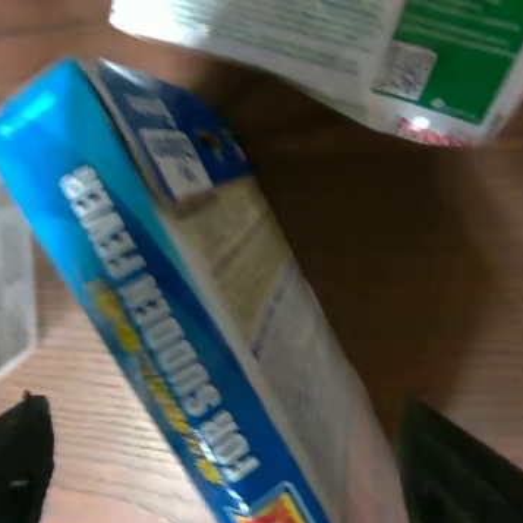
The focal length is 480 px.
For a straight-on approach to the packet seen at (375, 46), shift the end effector 4.8 cm to the right and 7.1 cm up.
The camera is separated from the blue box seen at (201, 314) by 8.6 cm.
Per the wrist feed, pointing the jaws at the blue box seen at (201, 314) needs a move up.
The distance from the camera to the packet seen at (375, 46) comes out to 15.2 cm.
